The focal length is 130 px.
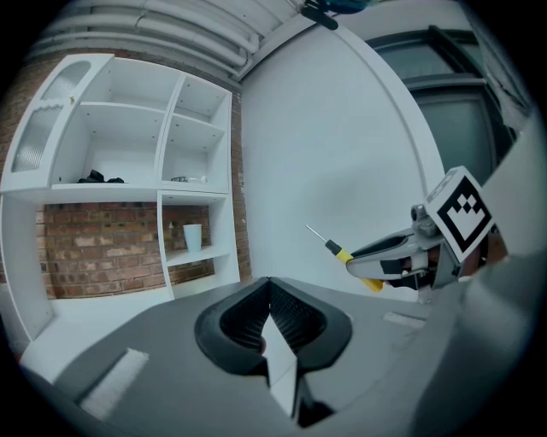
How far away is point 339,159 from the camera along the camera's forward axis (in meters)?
0.554

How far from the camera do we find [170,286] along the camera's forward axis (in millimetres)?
347

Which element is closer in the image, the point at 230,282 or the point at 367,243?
the point at 367,243

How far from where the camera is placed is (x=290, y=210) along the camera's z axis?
2.479 feet

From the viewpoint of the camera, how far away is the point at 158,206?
351 millimetres

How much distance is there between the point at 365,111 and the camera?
0.437 metres

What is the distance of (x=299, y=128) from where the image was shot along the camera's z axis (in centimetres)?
68.1

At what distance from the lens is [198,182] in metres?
0.503

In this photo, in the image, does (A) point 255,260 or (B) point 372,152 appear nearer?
(B) point 372,152

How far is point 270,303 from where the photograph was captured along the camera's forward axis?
100 mm

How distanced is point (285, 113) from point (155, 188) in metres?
0.873

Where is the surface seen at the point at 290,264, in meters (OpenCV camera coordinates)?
(0.107, 0.291, 0.768)

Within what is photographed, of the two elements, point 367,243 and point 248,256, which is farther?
point 248,256

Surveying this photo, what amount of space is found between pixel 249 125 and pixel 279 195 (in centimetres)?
72.1

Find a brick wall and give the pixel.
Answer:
(103, 248)

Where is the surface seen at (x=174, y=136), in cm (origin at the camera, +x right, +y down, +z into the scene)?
(-49.8, -41.0, 49.8)

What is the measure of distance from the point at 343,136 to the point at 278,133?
437 mm

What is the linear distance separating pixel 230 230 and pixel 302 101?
0.891 meters
